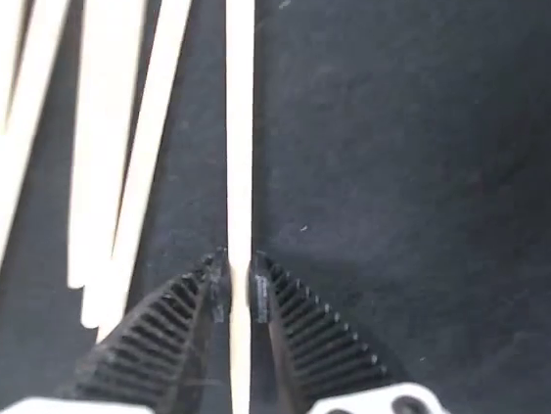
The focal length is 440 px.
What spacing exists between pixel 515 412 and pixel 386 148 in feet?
0.371

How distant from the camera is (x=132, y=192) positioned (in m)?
0.120

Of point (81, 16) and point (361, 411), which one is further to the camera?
point (81, 16)

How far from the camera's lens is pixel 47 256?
12.8cm

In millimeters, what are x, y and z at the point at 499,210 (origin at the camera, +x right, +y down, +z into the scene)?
(62, 1, 125)

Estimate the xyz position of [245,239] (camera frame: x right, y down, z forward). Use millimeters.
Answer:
(-9, 9, 127)

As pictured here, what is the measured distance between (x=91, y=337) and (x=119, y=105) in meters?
0.074

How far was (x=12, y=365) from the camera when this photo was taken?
5.63 inches

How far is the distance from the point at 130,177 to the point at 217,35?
0.142 ft

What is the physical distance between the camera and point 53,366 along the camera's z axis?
144mm

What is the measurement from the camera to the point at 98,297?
133 mm

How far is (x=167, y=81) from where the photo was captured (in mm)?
109

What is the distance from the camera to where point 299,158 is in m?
0.118

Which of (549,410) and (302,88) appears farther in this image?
(549,410)

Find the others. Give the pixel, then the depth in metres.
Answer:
(113,136), 0.114 metres

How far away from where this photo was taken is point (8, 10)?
102 millimetres

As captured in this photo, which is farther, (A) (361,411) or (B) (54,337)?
(B) (54,337)

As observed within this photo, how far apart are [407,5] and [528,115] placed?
42 mm
